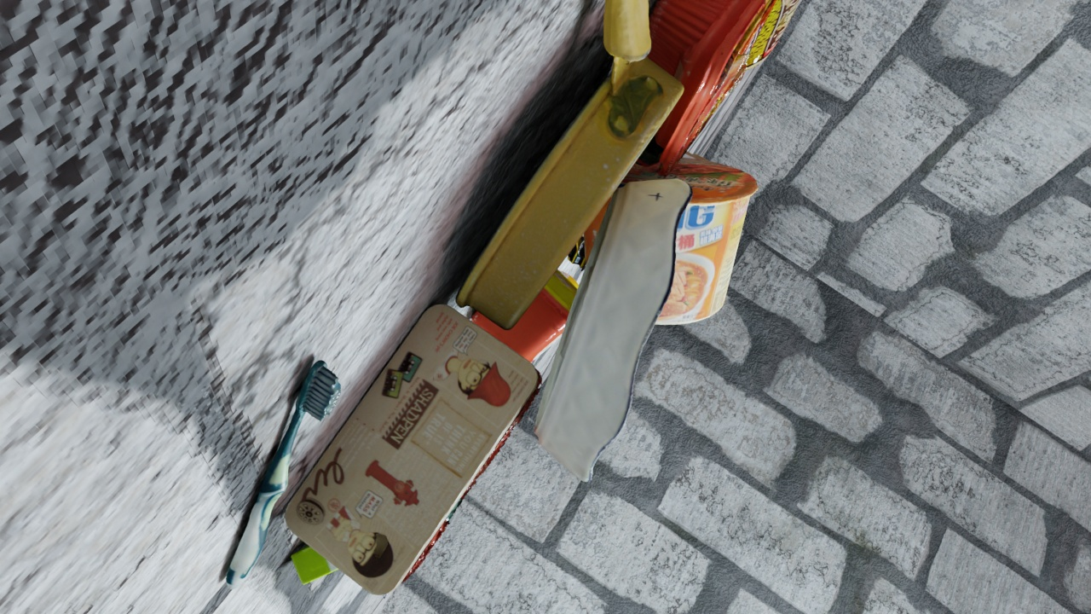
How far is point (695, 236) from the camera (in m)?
0.616
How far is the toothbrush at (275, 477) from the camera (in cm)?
39.9
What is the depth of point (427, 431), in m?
0.469
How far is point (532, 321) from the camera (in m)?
0.617
